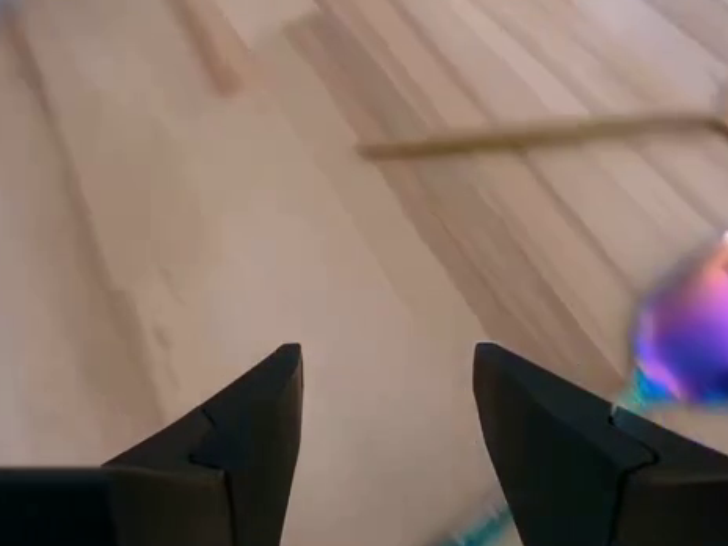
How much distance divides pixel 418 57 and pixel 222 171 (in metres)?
0.102

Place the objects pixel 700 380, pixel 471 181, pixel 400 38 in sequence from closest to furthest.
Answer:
pixel 700 380, pixel 471 181, pixel 400 38

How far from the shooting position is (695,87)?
0.210m

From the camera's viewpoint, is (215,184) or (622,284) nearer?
(622,284)

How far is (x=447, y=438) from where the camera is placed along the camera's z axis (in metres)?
0.163

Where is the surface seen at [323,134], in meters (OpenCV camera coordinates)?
(-0.017, -0.059, 0.217)

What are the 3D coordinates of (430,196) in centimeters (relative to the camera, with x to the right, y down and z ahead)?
(2.6, -3.0, 20.0)

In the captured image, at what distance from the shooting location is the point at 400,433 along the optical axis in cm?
16.5

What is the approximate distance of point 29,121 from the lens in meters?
0.236

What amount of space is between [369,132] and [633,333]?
0.414 ft

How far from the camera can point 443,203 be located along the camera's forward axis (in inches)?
7.79

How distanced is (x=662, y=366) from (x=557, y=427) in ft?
0.342

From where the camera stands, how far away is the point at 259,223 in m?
0.201

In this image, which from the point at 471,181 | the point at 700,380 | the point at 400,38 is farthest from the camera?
the point at 400,38

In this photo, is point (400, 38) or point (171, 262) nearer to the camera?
point (171, 262)

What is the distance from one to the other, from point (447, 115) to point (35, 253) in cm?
18.2

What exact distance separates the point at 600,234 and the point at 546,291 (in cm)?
3.1

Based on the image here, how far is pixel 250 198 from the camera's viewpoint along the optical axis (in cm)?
20.7

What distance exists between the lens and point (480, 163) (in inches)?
8.01

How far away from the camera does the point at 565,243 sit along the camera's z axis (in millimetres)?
187

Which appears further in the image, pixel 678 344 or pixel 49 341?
pixel 49 341

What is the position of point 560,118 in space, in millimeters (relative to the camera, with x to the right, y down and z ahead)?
(80, -63, 209)

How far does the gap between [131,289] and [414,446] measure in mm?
122
